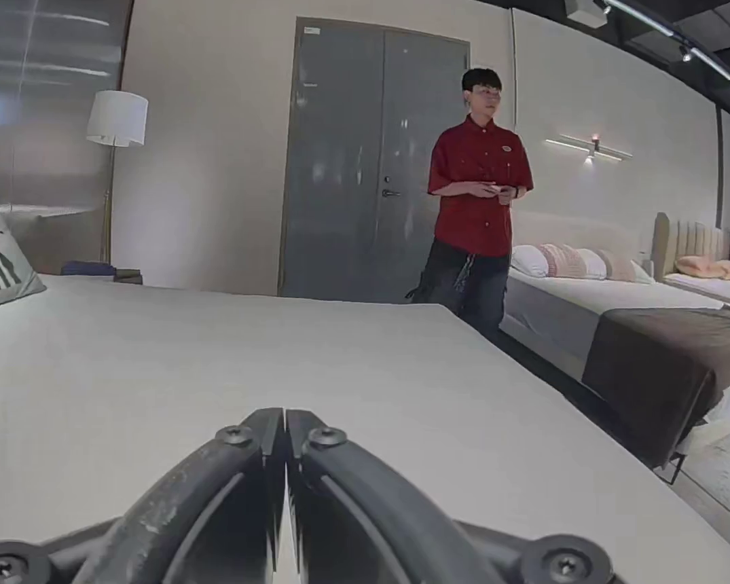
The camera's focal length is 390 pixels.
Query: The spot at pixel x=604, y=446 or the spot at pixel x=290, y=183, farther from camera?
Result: The spot at pixel x=290, y=183, it's more distant.
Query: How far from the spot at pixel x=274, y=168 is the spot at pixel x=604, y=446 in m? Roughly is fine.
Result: It's about 2.7 m.
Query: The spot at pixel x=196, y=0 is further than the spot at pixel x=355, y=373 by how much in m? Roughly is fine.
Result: Estimated 1.5 m.
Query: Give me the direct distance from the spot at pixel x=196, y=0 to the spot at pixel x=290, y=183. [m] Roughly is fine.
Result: About 1.7 m, straight-line.
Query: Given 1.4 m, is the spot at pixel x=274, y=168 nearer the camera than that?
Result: No.
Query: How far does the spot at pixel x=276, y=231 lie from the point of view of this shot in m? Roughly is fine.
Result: 2.8 m from the camera.
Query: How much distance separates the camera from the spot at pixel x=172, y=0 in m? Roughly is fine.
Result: Roughly 2.2 m.
